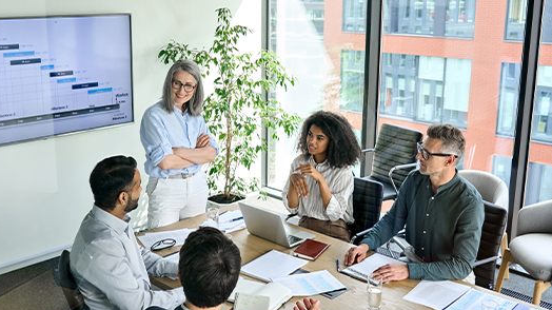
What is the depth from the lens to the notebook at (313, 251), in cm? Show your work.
Opposite edges: (293, 254), (329, 245)
Real size parallel to the image plane ≈ 18.6 cm
Apparent size = √((329 − 293)² + (254 − 245)²) = 37 px
Focal length ≈ 550 px
Distance = focal length × real size / apparent size = 550 × 18.6 / 37 = 276.5 cm
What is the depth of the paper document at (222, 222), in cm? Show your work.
Opposite edges: (201, 225), (245, 225)
Real size parallel to the image plane ≈ 25.5 cm
Apparent size = 245 − 201 = 44 px
Distance = focal length × real size / apparent size = 550 × 25.5 / 44 = 318.8 cm
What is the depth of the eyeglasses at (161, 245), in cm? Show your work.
Opposite edges: (150, 248), (176, 241)
Real size parallel to the image plane ≈ 14.0 cm
Apparent size = √((176 − 150)² + (248 − 241)²) = 27 px
Distance = focal length × real size / apparent size = 550 × 14.0 / 27 = 285.2 cm
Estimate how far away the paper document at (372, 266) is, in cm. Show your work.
Opposite edges: (341, 270), (405, 262)
Real size parallel to the image plane ≈ 30.2 cm
Apparent size = √((405 − 341)² + (270 − 262)²) = 64 px
Distance = focal length × real size / apparent size = 550 × 30.2 / 64 = 259.5 cm
